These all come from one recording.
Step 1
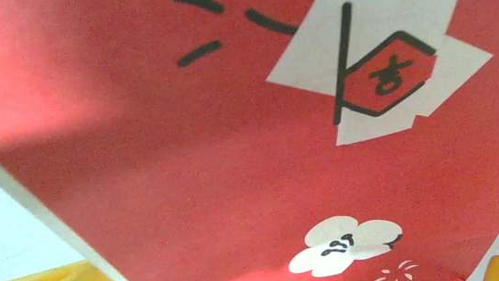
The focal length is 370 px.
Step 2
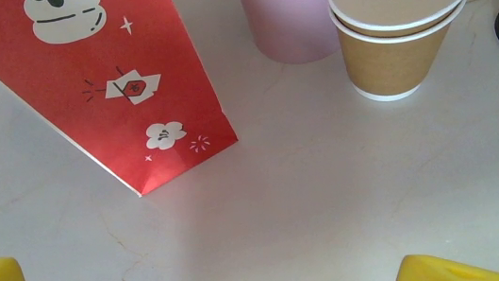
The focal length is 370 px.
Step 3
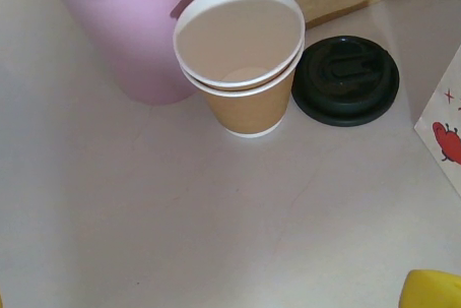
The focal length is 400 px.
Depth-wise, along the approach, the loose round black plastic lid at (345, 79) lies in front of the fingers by 9.9 inches.
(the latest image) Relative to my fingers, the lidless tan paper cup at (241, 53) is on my right.
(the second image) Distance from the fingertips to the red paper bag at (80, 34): 6.4 inches.
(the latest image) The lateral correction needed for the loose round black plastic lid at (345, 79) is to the right.
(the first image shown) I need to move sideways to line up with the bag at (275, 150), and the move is 0.2 inches left.
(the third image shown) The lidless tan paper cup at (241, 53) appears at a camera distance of 11.5 inches.
